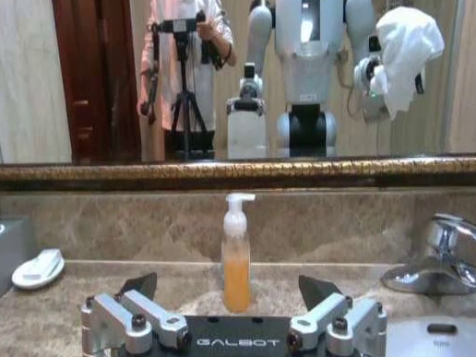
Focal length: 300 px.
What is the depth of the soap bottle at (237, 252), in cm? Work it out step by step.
True size: about 4.8 cm
Opposite edges: (221, 252), (249, 253)
Size in the image = sqrt((249 - 221)^2 + (253 - 252)^2) = 28 px
Depth = focal length * true size / size in the image = 300 * 4.8 / 28 = 51.4 cm
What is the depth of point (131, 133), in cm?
200.8
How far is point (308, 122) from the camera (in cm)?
127.1
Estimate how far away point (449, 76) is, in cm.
205.7
